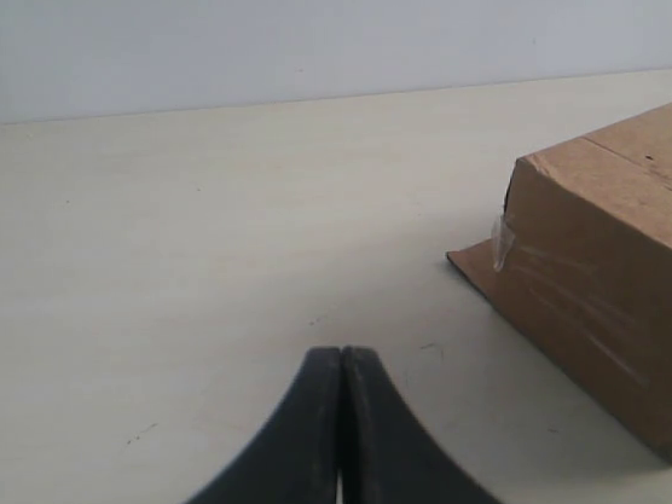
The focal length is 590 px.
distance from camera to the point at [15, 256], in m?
0.462 metres

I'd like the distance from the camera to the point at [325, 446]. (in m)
0.082 metres

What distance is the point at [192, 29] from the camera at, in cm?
61.0 centimetres

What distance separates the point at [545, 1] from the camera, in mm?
612 millimetres

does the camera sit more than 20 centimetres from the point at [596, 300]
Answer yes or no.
yes

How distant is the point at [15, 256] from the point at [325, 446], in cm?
45.3 centimetres

